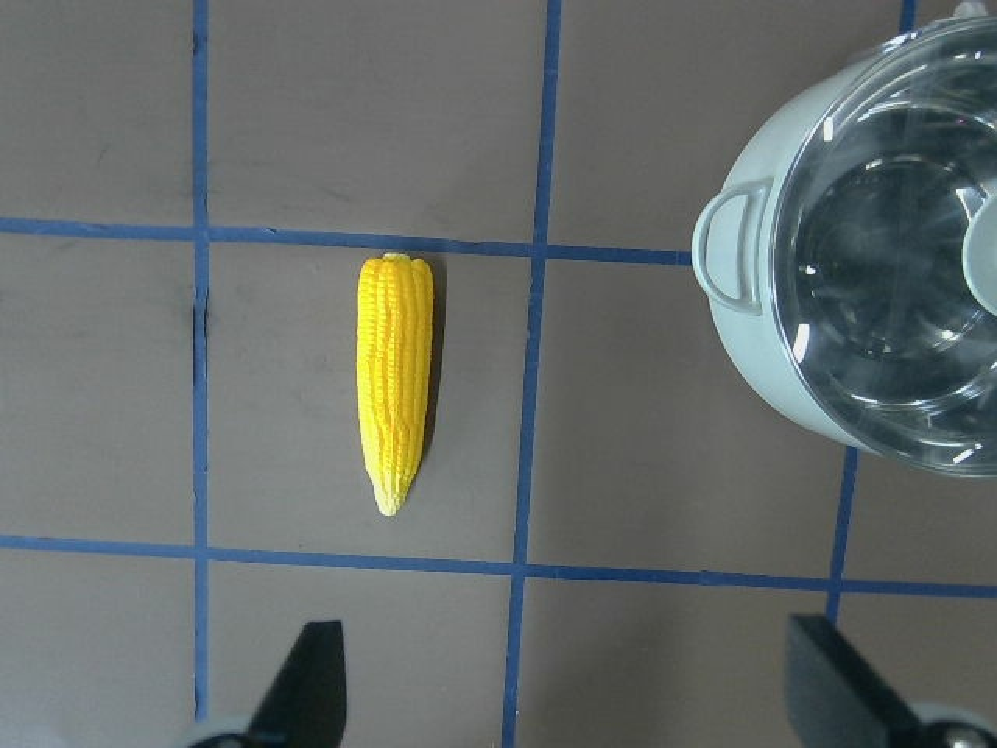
<question>Checking: how far is the corn from my camera right now? In millimeters, please. Tell me briefly.</question>
<answer>Around 480 millimetres.</answer>
<question>Please check if the corn's width goes beyond 100 millimetres.</question>
<answer>No</answer>
<question>Length of the corn (longest side)? In millimeters, please. Answer in a sentence.</question>
<answer>I'd guess 182 millimetres.</answer>
